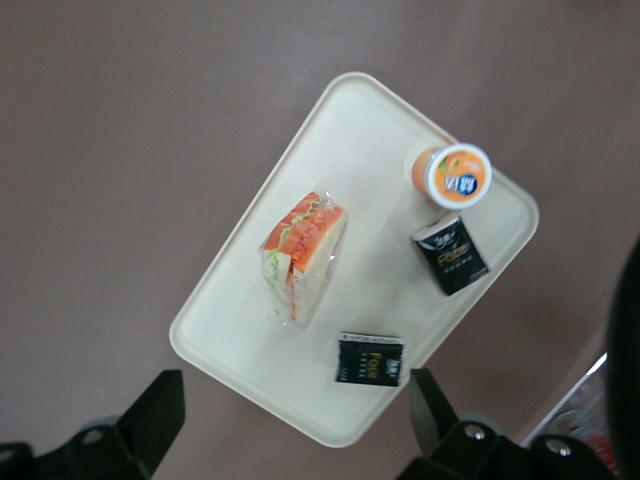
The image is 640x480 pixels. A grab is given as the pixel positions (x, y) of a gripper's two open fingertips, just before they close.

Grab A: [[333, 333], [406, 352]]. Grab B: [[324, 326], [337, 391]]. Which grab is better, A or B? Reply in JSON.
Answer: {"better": "A", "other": "slips"}

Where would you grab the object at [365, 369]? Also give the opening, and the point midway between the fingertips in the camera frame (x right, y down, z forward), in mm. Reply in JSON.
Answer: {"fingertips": [[352, 385], [371, 322]], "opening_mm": 85, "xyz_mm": [44, 133, 450]}

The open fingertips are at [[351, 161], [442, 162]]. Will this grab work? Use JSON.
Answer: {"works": false, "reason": "finger_hits_object"}

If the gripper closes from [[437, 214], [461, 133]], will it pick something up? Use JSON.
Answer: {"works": true}

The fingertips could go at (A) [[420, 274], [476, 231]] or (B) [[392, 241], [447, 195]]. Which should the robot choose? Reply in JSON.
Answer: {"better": "A", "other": "slips"}

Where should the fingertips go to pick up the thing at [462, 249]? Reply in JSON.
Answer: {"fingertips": [[417, 269], [478, 234]]}

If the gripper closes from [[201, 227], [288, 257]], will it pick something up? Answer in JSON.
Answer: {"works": false, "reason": "finger_hits_object"}

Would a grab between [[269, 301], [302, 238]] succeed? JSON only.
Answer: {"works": false, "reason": "slips"}

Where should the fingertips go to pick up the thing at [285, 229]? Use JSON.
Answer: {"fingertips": [[252, 266], [319, 290]]}

